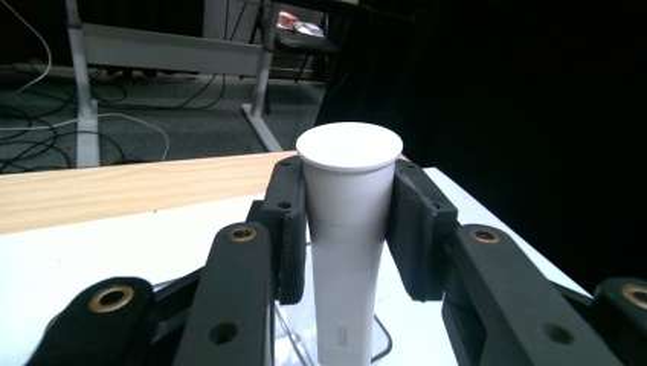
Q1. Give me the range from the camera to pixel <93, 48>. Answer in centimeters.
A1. The camera is 120.6 cm from pixel <93, 48>.

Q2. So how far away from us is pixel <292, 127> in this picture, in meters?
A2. Close to 1.791 m.

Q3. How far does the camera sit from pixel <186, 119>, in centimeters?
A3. About 156.7 cm from the camera.

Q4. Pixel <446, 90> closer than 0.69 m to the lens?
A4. No

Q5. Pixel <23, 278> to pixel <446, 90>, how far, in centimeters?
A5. Roughly 113.0 cm.

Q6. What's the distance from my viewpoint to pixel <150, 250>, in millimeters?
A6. That's 257 mm.

